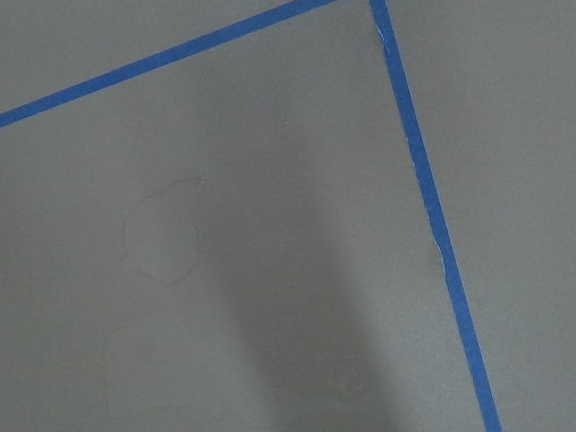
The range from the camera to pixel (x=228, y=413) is 15.7 inches.
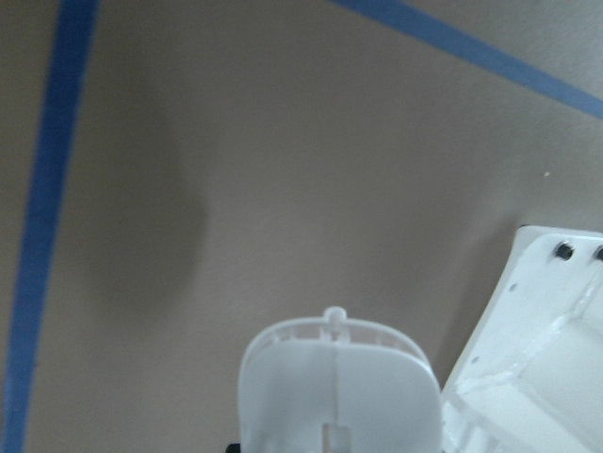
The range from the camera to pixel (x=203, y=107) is 7.0 inches.
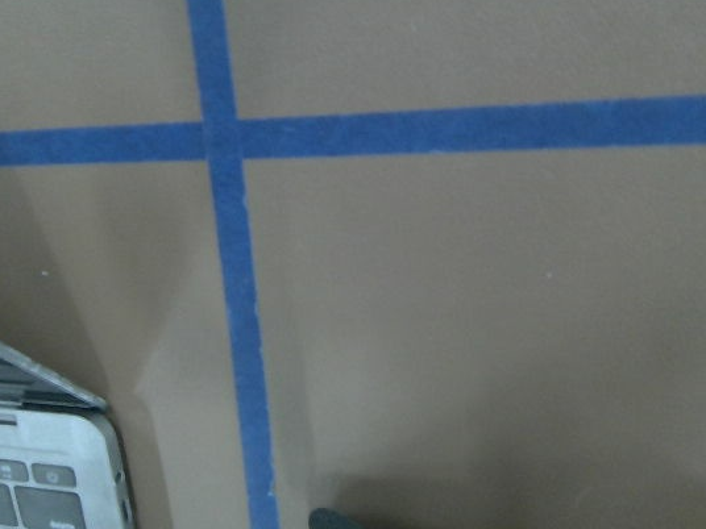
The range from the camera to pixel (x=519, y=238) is 5.7 inches.
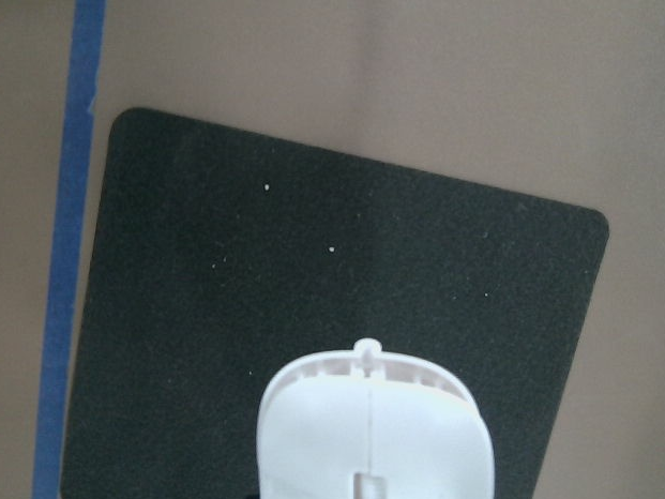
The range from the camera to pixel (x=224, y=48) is 7.2 inches.
